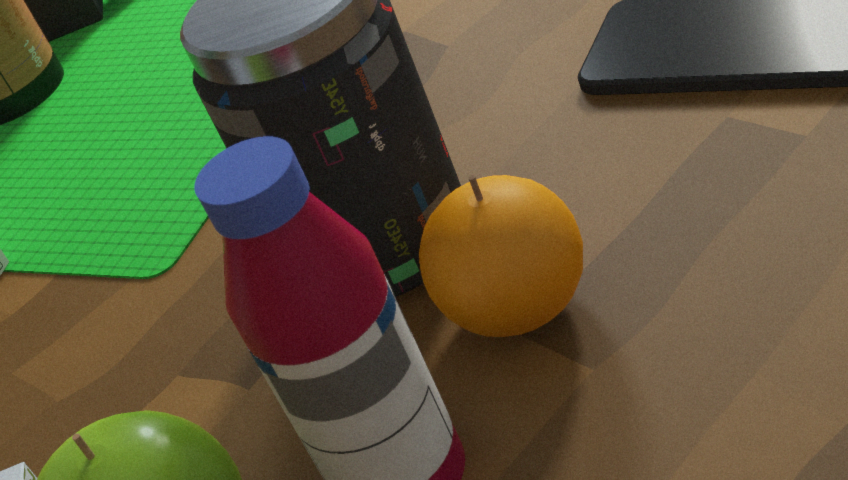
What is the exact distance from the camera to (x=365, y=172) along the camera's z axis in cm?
46.6

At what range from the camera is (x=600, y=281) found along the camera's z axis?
1.569ft

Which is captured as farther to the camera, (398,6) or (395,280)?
(398,6)

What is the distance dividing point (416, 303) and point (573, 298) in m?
0.066

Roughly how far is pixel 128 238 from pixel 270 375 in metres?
0.246

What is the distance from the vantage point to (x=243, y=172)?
0.353 meters

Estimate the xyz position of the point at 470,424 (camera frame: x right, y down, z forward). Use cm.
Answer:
(1.7, 6.6, 44.4)

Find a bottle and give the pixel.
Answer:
(324,323)

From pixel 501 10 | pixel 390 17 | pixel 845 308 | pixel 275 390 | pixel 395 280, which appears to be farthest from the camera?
pixel 501 10

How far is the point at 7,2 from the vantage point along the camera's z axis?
717 millimetres

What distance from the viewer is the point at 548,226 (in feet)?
1.443

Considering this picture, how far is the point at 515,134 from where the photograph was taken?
1.866 feet

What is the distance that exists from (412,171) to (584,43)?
0.552 ft

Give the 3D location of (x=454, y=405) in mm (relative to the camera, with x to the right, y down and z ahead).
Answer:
(11, 60, 454)

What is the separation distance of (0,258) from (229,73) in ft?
0.762

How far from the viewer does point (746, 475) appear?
0.391 meters

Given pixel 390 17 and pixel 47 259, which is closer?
pixel 390 17

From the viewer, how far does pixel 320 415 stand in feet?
1.262
